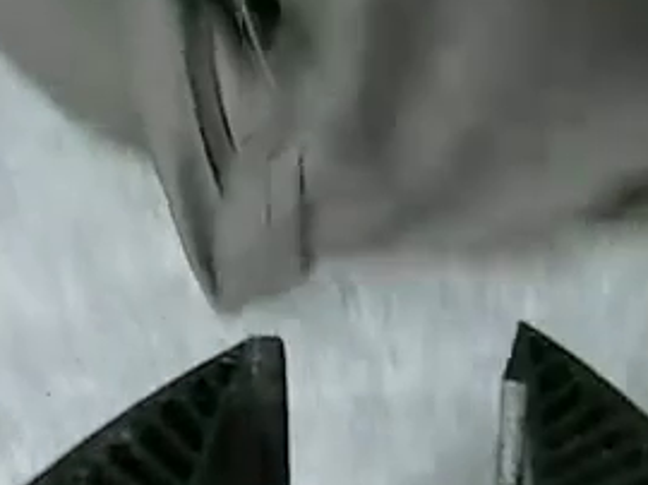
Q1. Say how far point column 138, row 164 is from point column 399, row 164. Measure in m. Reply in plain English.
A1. Looks like 0.060 m.

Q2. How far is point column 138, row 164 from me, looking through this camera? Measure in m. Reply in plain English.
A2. Close to 0.249 m.

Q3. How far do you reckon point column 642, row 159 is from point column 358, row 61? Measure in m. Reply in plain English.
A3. 0.067 m

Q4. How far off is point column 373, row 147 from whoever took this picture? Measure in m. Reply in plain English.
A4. 0.243 m.

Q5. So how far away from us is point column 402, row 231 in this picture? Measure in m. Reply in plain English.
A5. Depth: 0.248 m.

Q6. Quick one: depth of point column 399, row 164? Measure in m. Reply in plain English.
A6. Its depth is about 0.244 m.

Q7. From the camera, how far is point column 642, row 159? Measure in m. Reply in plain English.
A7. Roughly 0.242 m from the viewpoint.

